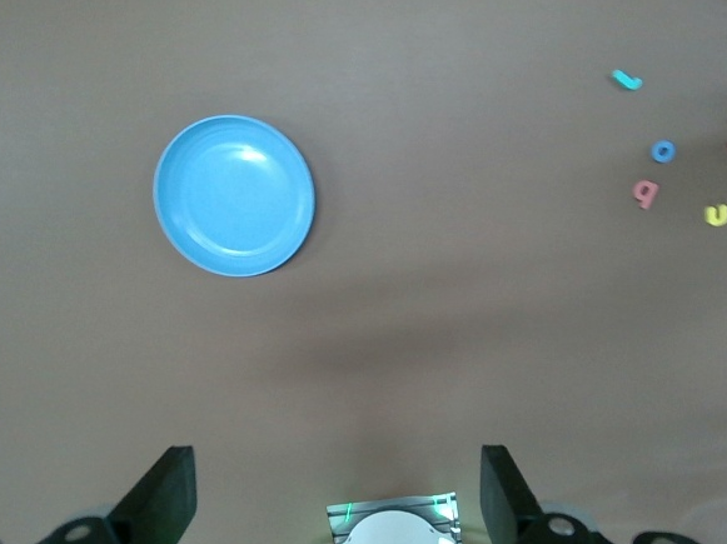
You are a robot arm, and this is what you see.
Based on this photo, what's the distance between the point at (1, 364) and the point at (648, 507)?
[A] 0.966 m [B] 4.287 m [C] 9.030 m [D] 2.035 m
A
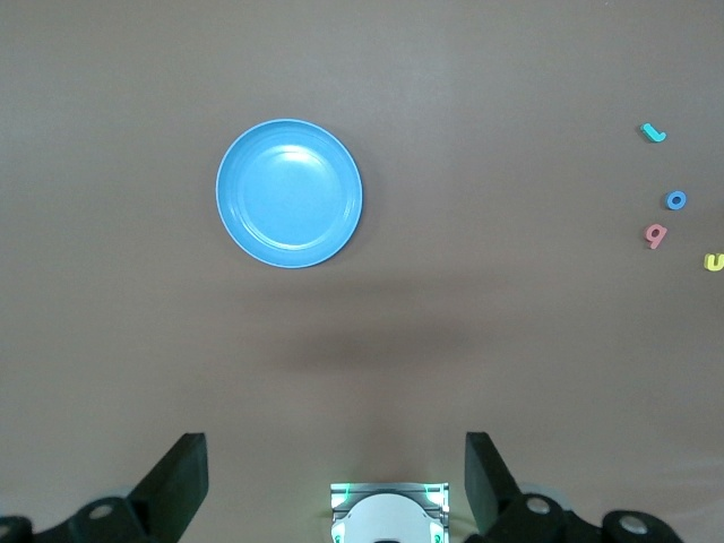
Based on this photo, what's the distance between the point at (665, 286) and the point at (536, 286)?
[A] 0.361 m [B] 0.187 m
B
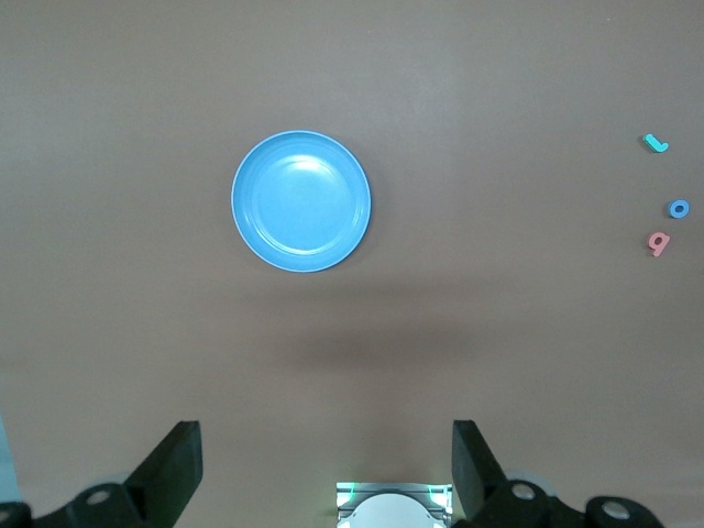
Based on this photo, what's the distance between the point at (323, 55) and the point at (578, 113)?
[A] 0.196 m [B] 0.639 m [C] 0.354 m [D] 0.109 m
C
